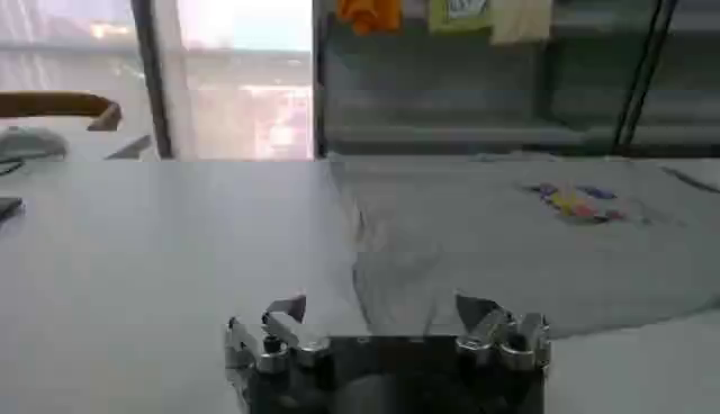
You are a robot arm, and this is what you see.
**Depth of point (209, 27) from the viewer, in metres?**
1.538

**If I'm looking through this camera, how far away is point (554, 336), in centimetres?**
25.5

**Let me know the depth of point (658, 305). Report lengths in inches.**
11.4

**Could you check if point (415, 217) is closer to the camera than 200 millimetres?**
No

